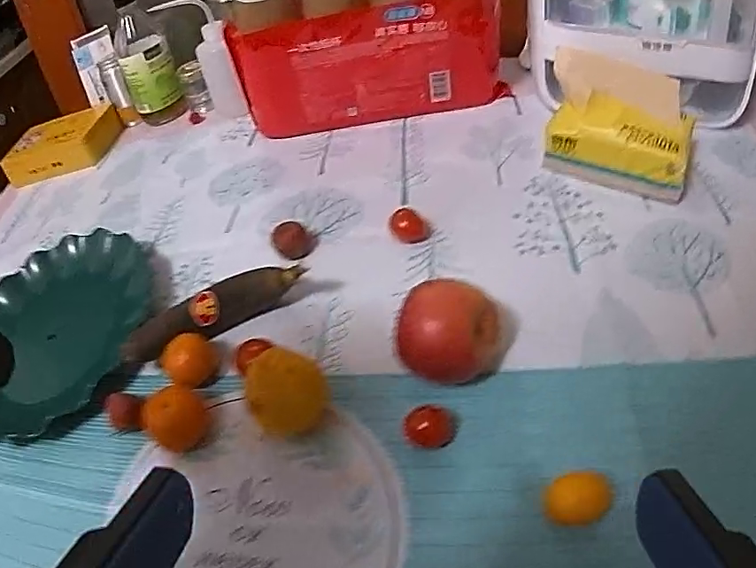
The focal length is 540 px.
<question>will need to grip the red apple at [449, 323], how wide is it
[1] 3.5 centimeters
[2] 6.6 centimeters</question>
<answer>2</answer>
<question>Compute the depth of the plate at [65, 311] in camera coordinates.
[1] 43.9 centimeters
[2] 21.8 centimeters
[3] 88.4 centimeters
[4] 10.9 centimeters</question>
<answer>1</answer>
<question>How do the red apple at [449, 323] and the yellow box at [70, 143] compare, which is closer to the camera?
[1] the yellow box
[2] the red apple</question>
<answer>2</answer>
